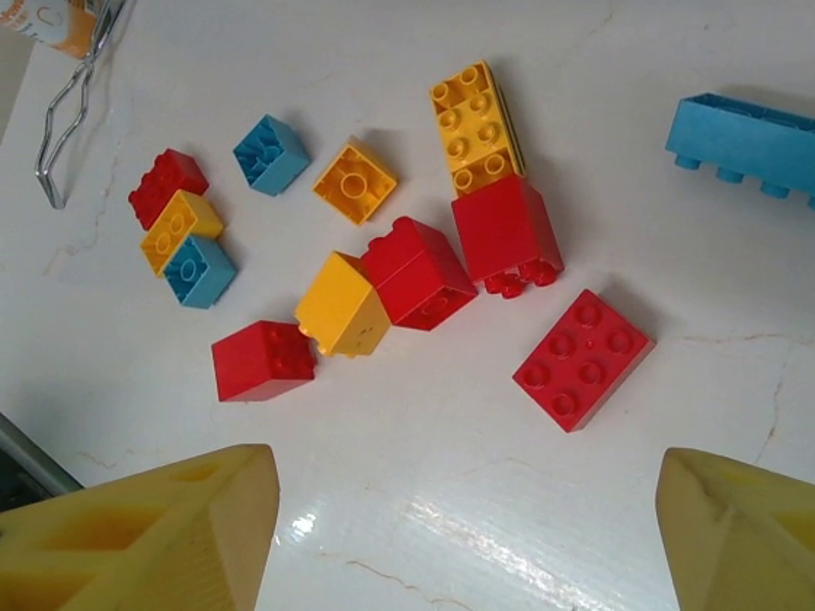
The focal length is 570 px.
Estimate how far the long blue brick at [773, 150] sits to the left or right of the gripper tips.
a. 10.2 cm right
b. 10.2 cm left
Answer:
a
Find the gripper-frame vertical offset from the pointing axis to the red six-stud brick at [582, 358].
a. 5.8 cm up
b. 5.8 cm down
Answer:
b
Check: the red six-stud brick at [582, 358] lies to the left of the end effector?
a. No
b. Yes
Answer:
a
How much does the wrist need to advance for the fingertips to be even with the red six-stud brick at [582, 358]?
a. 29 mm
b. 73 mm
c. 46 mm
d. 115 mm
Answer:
d
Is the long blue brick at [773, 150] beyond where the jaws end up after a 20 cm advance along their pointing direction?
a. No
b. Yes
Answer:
a
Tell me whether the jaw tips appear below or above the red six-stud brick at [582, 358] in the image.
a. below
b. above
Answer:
a
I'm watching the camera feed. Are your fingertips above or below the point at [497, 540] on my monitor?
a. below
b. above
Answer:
b
